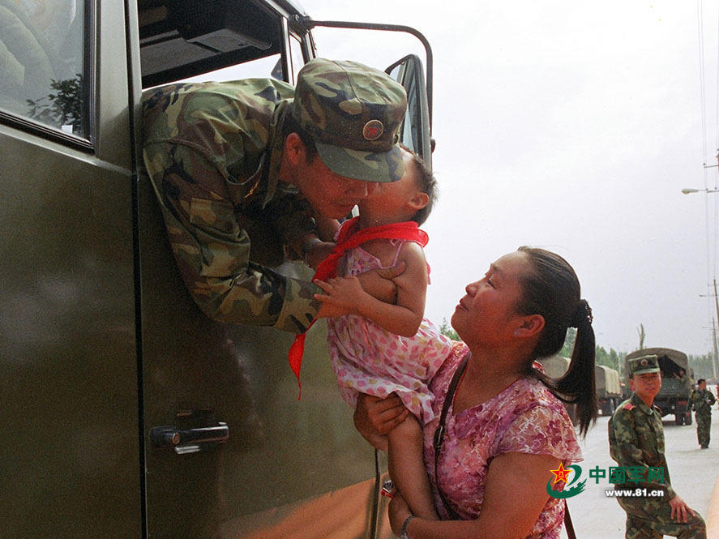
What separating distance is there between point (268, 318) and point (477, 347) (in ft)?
1.76

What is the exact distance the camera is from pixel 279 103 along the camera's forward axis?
184 cm

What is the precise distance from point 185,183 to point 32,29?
409 millimetres

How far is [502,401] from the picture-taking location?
172 centimetres

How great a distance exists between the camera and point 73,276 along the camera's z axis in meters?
1.32

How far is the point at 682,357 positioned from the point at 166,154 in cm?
2468

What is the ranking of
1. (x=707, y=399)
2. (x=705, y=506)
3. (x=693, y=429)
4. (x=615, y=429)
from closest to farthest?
1. (x=615, y=429)
2. (x=705, y=506)
3. (x=707, y=399)
4. (x=693, y=429)

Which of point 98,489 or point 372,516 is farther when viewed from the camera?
point 372,516

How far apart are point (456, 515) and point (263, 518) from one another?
0.45 m

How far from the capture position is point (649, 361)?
5.22 meters

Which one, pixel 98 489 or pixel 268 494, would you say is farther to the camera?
pixel 268 494

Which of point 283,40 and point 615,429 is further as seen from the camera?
point 615,429

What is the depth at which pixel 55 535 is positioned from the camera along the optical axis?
1206 millimetres

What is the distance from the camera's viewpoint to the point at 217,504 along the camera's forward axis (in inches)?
62.6

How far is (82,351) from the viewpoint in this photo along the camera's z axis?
4.31 ft

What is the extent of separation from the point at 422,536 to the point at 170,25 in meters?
2.00

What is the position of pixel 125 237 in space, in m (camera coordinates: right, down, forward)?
(-0.46, -0.06, 1.46)

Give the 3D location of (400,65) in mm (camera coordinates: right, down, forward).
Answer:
(140, -689, 2504)

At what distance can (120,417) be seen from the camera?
1.38 meters

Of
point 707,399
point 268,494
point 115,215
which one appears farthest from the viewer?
point 707,399

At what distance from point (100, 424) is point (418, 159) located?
1.18m

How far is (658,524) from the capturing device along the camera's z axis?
4528mm

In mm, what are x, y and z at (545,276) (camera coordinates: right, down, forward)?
(457, 18, 1828)
